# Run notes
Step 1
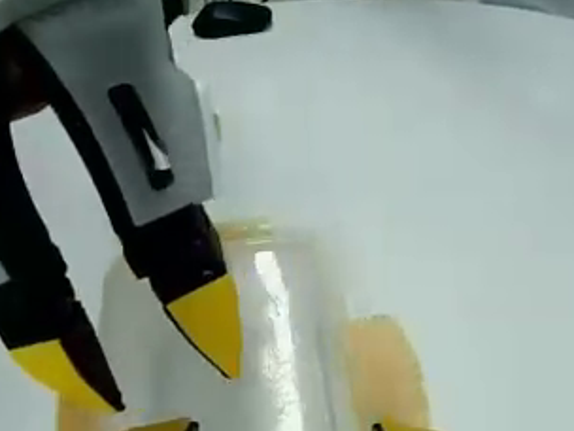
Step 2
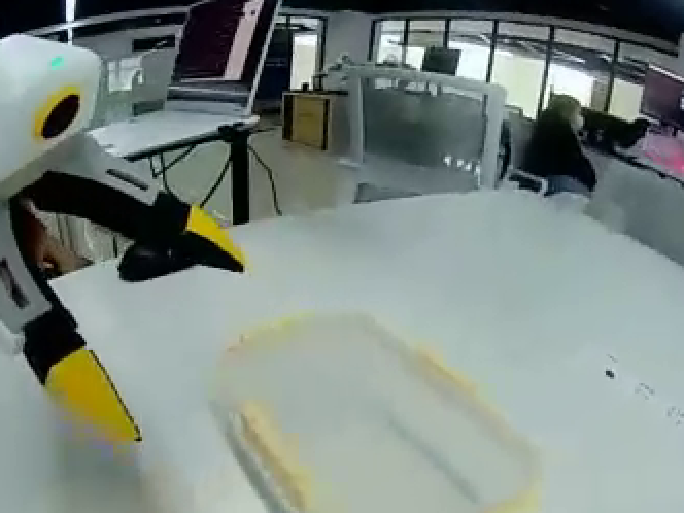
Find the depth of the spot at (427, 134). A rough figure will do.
1.20 m
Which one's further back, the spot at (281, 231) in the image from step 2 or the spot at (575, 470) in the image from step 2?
the spot at (281, 231) in the image from step 2
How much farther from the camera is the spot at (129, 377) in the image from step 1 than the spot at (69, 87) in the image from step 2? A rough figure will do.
0.07 m
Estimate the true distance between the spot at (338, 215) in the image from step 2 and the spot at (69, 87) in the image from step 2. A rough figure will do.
0.55 m
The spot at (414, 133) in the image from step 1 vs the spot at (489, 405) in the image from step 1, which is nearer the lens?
the spot at (489, 405) in the image from step 1
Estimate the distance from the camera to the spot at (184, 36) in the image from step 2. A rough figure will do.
0.79 m
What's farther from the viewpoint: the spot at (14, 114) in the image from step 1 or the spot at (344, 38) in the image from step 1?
the spot at (344, 38) in the image from step 1
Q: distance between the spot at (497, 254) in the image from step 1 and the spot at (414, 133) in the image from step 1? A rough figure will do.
0.13 m
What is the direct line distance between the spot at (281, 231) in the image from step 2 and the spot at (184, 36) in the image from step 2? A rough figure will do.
0.53 m
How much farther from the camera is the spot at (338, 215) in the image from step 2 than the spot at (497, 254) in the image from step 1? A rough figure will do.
0.43 m
